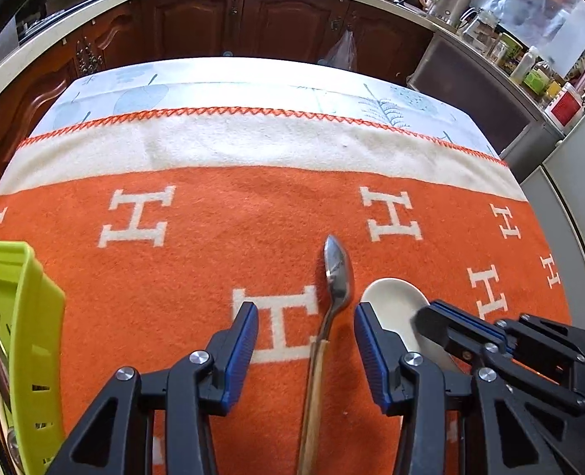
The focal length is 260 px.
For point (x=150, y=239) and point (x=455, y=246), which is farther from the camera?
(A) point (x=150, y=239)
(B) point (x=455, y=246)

B

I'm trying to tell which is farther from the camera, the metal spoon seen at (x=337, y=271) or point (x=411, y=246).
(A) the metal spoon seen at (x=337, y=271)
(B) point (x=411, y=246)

B

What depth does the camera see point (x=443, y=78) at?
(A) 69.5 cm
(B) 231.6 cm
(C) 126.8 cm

A

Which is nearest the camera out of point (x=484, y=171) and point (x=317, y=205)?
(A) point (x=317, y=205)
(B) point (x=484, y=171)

A

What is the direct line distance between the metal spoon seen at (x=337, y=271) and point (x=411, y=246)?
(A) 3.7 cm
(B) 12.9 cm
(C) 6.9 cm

C

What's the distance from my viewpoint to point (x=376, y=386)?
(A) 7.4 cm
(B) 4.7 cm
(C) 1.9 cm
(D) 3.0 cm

A

